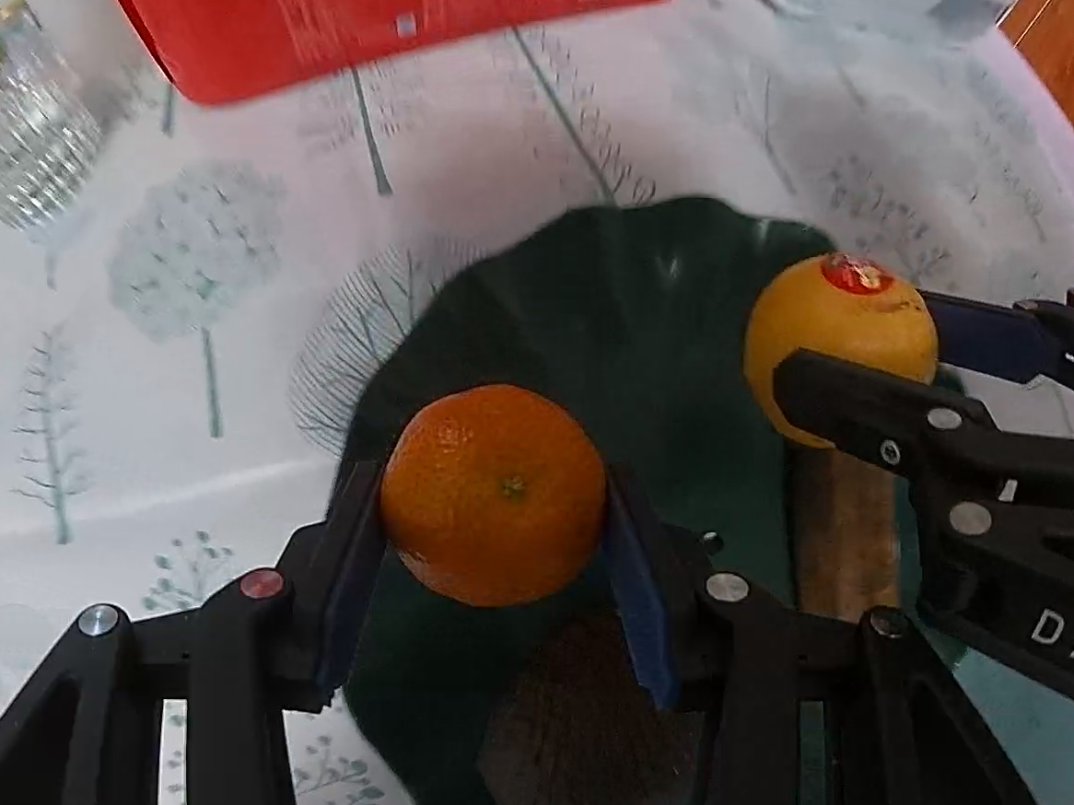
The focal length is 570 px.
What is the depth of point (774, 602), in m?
0.07
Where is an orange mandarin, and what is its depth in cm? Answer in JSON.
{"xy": [495, 495], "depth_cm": 9.7}
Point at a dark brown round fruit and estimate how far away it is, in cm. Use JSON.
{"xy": [582, 735], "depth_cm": 10.4}
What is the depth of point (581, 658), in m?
0.12
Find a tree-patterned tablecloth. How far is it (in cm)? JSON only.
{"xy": [122, 357], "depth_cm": 19.6}
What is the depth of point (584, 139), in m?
0.23
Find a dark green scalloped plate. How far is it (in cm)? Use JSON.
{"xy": [582, 284], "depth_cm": 18.8}
